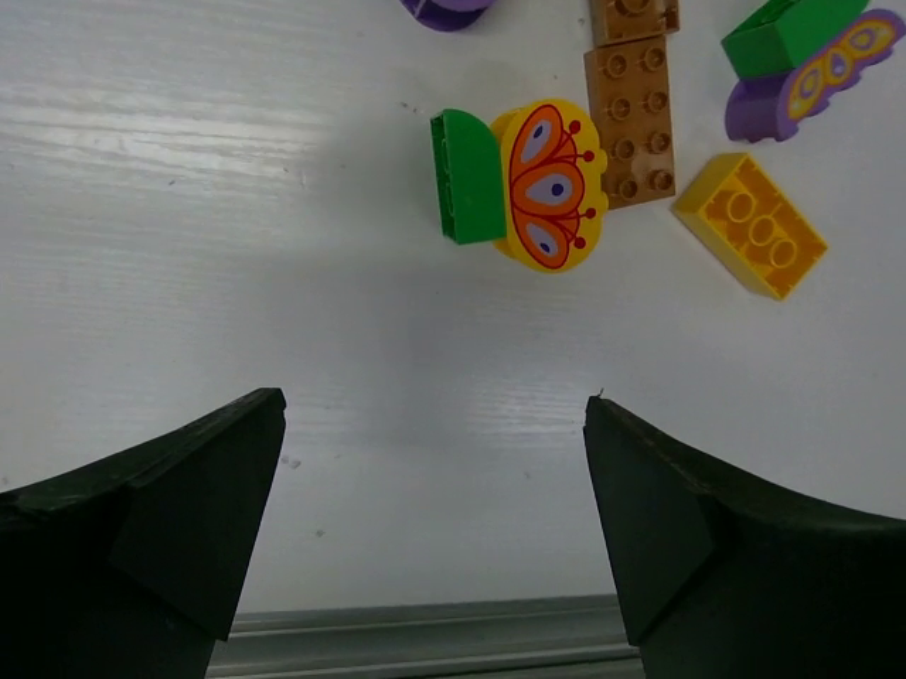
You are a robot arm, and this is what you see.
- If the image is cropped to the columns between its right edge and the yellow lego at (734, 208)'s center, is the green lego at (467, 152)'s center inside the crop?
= no
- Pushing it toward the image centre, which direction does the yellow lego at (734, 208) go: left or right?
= left
